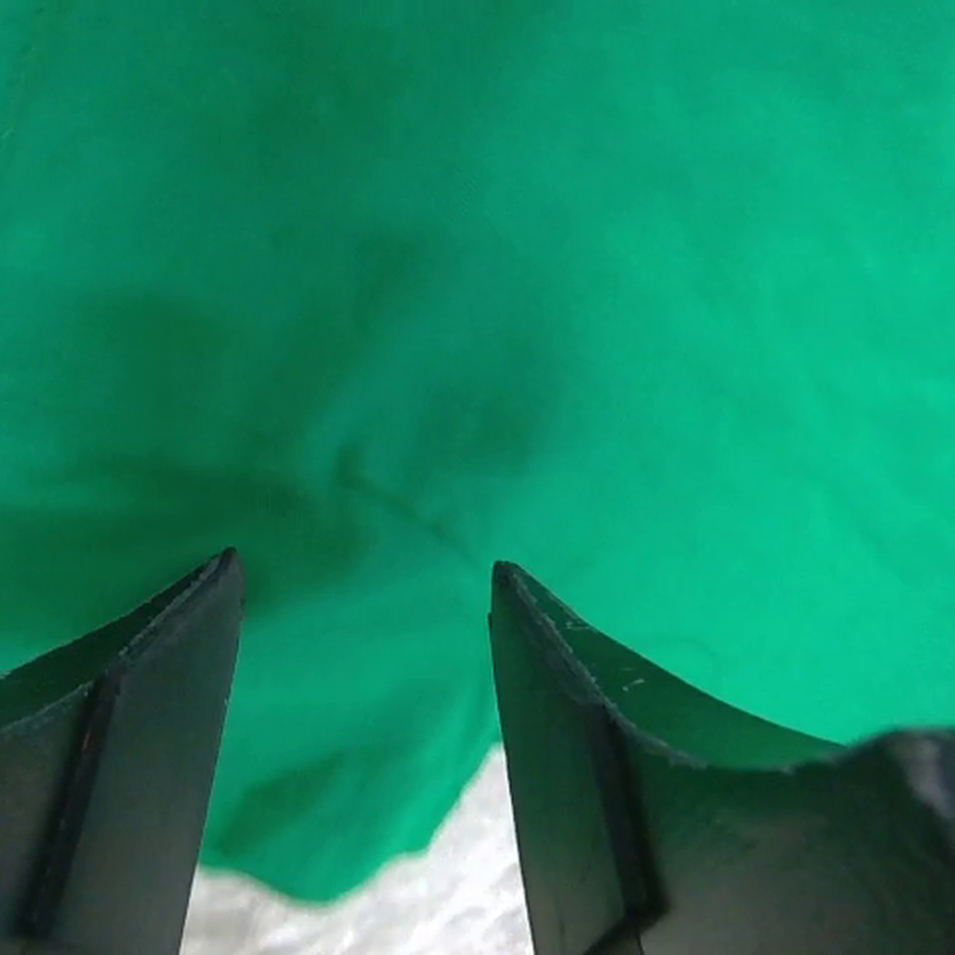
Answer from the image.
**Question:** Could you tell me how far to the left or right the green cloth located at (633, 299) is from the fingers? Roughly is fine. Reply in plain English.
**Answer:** About 6 centimeters right, I think.

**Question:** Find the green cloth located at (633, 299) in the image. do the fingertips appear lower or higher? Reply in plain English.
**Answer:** In the image, the fingertips appear lower than the green cloth located at (633, 299).

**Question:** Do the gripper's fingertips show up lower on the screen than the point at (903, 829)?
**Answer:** No.

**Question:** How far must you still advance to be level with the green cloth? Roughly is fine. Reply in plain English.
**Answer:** Looks like 6 centimeters.

